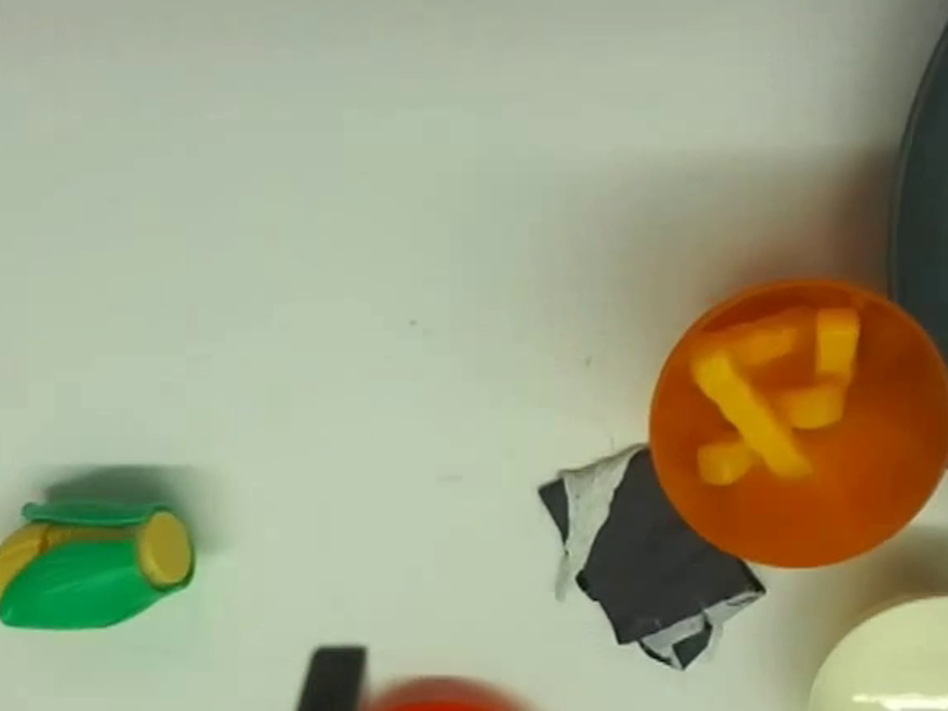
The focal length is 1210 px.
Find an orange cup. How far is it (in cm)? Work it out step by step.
Position in the image: (812, 520)
Endpoints: (802, 280), (802, 566)
Size in the image = 566 − 280 = 286 px
Real size ≈ 7.8 cm
Distance from the camera = focal length × real size / size in the image = 1210 × 7.8 / 286 = 33.0 cm
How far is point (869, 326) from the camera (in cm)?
32.1
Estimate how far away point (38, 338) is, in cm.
42.8
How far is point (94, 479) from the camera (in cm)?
44.2
